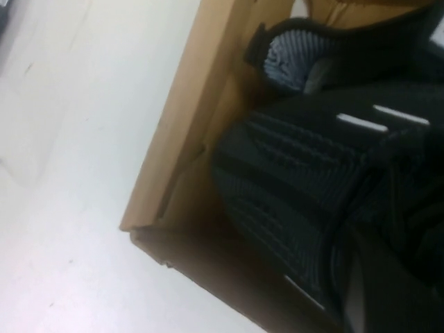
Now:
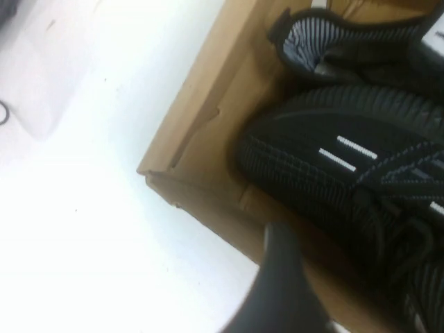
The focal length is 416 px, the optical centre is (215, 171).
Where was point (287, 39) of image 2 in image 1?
[267, 59]
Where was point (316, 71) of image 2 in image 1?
[305, 87]
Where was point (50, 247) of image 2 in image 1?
[50, 303]
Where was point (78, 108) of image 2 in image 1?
[64, 151]
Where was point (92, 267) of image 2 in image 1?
[96, 322]
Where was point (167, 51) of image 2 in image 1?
[148, 81]
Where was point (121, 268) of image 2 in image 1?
[126, 320]
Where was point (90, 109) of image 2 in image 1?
[77, 151]
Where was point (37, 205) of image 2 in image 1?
[33, 259]
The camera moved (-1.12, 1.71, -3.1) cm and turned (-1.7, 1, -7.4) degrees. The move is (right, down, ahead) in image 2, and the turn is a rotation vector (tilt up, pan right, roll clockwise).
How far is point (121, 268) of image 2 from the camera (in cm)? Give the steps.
Same point in image 1: (126, 320)
Lens distortion: small
Without the rotation = (126, 320) rotated by (1.7, -1, 7.4) degrees = (102, 294)
Parallax in y = 294 - 268 = 26 px
Pixels from centre = 294 - 171 = 123 px
Depth = (focal length · move down - pixels from centre · move ahead) / parallax = (416 · 1.71 - 123 · (-3.1)) / 26 = (711.36 - (-381.3)) / 26 = 1092.66 / 26 = 42.0 cm
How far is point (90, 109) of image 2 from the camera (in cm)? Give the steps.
Same point in image 1: (77, 151)
Lens distortion: small
Without the rotation = (77, 151) rotated by (1.7, -1, 7.4) degrees = (73, 120)
Parallax in x = 73 - 90 = -17 px
Pixels from centre = 73 - 215 = -142 px
Depth = (focal length · move right - pixels from centre · move ahead) / parallax = (416 · (-1.12) - (-142) · (-3.1)) / (-17) = (-465.92 - 440.2) / (-17) = -906.12 / (-17) = 53.3 cm
